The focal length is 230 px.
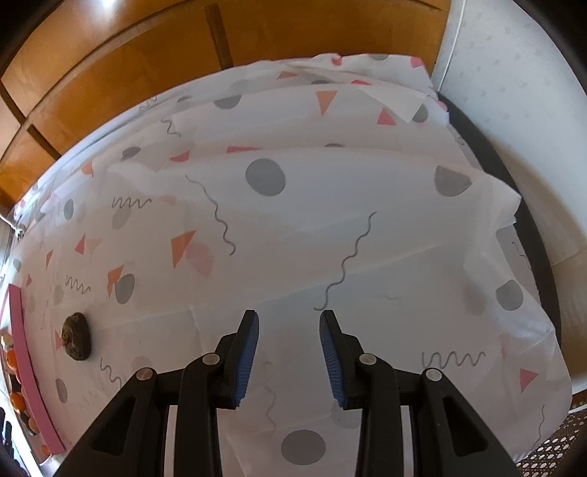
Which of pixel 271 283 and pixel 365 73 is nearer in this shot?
pixel 271 283

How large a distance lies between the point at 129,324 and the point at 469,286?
0.290 m

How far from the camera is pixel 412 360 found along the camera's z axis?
0.430 feet

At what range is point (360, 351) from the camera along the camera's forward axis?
8.2 centimetres

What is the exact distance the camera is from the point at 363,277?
0.153 meters

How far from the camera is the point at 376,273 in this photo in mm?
153

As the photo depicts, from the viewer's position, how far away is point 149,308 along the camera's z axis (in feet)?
0.513

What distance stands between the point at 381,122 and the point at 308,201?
0.463 ft

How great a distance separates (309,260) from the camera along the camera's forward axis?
0.526ft

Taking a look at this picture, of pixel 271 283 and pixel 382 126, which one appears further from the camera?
pixel 382 126

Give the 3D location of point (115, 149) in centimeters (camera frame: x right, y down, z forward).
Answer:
(-21.3, -13.2, 19.3)

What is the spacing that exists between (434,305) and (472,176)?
0.326 ft

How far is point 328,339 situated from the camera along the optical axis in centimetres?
9.5

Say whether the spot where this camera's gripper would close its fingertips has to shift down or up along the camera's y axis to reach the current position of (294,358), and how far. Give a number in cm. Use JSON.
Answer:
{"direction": "down", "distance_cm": 3.1}

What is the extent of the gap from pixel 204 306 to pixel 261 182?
0.100 m

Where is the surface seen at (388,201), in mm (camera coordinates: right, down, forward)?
(70, -39, 144)

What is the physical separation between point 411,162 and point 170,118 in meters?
0.237

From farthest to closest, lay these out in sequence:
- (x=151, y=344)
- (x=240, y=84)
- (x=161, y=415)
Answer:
1. (x=240, y=84)
2. (x=151, y=344)
3. (x=161, y=415)

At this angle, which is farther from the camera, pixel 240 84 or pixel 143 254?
pixel 240 84

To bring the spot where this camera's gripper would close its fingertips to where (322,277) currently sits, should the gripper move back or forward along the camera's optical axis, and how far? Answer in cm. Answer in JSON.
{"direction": "forward", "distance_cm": 2.6}

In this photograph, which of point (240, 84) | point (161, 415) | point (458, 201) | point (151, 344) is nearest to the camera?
point (161, 415)

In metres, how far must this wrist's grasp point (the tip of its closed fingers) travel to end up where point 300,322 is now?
0.021

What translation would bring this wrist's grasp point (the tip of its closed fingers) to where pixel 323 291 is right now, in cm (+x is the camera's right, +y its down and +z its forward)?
(2.3, -1.2, 2.3)

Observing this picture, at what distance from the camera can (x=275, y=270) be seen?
0.525ft

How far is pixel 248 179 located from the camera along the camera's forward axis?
0.161 metres

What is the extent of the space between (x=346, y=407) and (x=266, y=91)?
260mm

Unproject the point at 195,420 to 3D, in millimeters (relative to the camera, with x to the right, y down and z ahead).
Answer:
(-26, 46, 47)
